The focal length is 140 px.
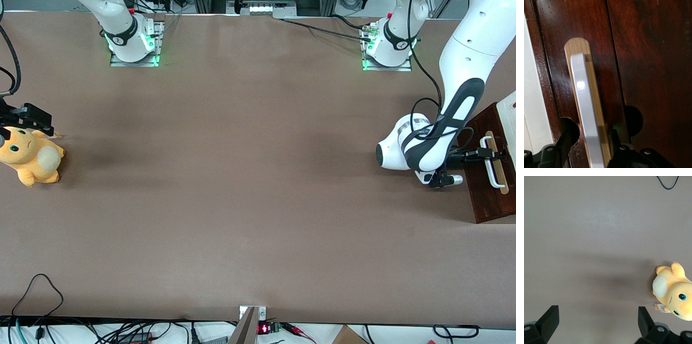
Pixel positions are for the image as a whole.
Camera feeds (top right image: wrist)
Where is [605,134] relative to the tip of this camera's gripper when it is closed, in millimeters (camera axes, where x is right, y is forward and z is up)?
(20, -3, -5)

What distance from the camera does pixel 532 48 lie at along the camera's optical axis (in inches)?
6.01

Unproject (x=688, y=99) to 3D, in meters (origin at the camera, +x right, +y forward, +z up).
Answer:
(0.097, 0.171, -0.019)

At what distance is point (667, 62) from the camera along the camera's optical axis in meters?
0.164

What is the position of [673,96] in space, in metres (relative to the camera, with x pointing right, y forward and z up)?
(0.080, 0.170, -0.016)

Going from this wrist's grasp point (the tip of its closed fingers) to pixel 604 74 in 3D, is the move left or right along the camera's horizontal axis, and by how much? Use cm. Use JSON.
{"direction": "right", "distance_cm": 2.0}

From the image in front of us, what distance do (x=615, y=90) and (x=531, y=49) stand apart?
11.0 centimetres

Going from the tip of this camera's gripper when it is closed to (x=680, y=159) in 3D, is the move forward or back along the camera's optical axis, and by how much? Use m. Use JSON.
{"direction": "forward", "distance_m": 0.019}

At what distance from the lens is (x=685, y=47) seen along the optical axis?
0.535 ft

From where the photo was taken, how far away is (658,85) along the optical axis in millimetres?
167

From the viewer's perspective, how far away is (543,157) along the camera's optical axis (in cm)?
9.7

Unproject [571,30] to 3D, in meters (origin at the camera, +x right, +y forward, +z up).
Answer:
(-0.042, 0.153, 0.061)

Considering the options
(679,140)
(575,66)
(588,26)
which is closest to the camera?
(575,66)

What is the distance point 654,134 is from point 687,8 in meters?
0.152

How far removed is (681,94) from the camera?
0.558 feet

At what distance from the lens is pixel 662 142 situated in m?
0.176

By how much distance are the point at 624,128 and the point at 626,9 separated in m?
0.140

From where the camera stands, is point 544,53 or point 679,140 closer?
point 544,53

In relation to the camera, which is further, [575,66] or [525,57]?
[525,57]

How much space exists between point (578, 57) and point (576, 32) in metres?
0.042

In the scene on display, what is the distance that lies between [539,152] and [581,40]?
119mm

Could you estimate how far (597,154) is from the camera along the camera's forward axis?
0.449 ft

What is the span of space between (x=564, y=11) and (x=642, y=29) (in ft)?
0.297

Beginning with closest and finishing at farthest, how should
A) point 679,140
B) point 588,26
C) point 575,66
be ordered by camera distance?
point 575,66
point 588,26
point 679,140

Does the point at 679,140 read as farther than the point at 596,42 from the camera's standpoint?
Yes

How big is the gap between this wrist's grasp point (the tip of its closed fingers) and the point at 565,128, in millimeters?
30

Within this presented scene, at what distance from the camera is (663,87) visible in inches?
6.58
